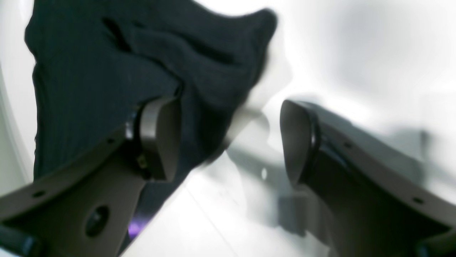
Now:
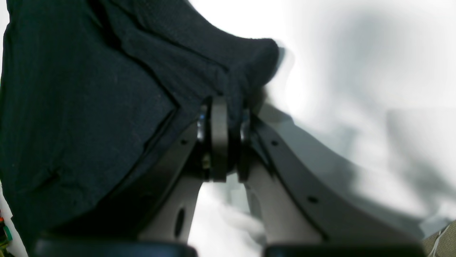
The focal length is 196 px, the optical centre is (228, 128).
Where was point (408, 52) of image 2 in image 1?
out of view
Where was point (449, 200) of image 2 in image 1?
out of view
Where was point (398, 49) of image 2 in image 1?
out of view
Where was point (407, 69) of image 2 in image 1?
out of view
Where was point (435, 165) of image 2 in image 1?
out of view
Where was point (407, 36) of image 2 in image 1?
out of view
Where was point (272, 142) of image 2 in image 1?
on the gripper
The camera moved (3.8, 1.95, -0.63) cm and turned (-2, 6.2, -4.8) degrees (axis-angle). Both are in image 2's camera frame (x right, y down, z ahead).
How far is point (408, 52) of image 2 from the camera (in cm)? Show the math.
Same point in image 1: out of view, so can't triangulate
Depth by eye: about 8.0 cm
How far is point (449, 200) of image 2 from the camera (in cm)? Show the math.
Same point in image 1: out of view, so can't triangulate
Depth by eye: about 8.2 cm
